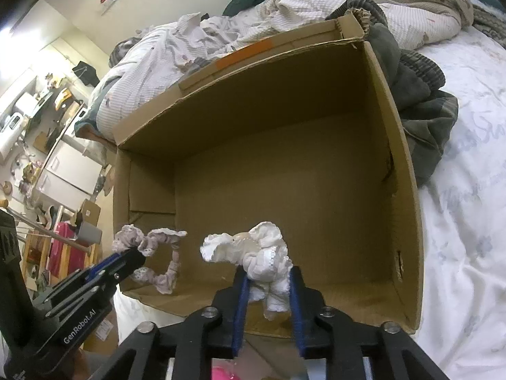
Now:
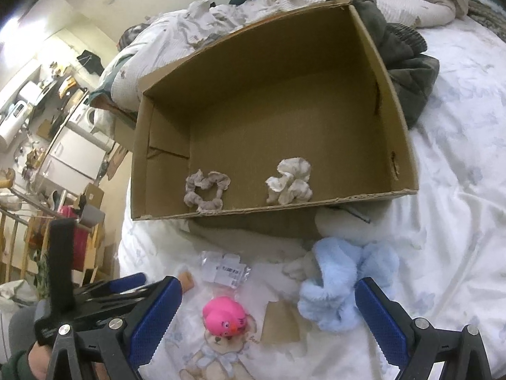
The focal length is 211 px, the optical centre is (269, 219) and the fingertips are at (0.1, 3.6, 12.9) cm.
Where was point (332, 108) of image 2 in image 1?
[332, 169]
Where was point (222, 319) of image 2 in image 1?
out of view
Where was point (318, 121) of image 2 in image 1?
[315, 187]
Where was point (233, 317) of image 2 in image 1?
out of view
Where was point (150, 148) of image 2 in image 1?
[131, 212]
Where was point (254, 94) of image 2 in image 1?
[243, 143]
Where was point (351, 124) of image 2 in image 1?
[354, 192]
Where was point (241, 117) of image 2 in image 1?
[229, 172]
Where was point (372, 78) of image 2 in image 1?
[383, 138]
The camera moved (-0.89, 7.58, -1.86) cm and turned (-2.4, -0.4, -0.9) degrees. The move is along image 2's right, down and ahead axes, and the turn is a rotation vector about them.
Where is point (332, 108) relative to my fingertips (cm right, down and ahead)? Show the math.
Same point in image 1: (332, 169)
Lens distortion: too large to triangulate
Depth ≈ 21.7 cm
Right of the camera ≈ 7.5 cm
Down from the camera ≈ -13.1 cm
From the fingertips = (right, down, depth) − fingertips = (7.5, -13.1, 21.7) − (0.1, 3.6, 12.9) = (7.4, -16.7, 8.8) cm
Between the fingers? no
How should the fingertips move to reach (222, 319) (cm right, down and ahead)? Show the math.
Same point in image 1: out of view, so can't triangulate
Depth ≈ 18.5 cm
Right of the camera ≈ -4.5 cm
Down from the camera ≈ 9.8 cm
From the fingertips = (right, down, depth) − fingertips = (-4.5, 9.8, 18.5) − (0.1, 3.6, 12.9) = (-4.6, 6.2, 5.6) cm
Between the fingers? no
